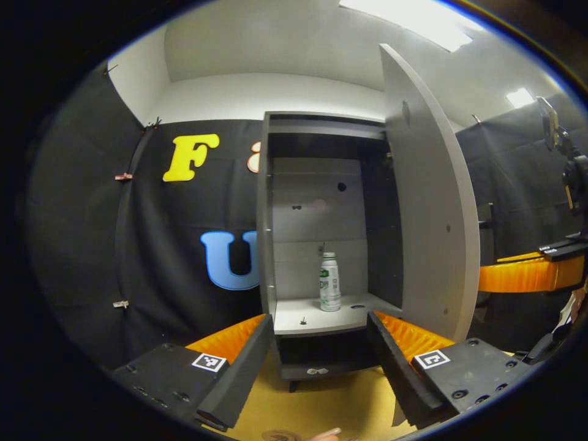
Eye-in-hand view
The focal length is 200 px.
- deeper of the point at <419, 332> and the point at <179, 306>: The point at <179, 306>.
- the point at <446, 139> camera depth: 25.4 cm.
- the point at <294, 107> depth from viewpoint: 122.2 cm.
- closest to lens, the point at <265, 207> or the point at <452, 116>: The point at <265, 207>.
- the point at <294, 226> camera depth: 72.1 cm.
- real distance the point at <452, 116> to the point at <419, 332>: 302.6 cm.
- distance from the point at <265, 207> to the point at <179, 306>: 81.1 cm.
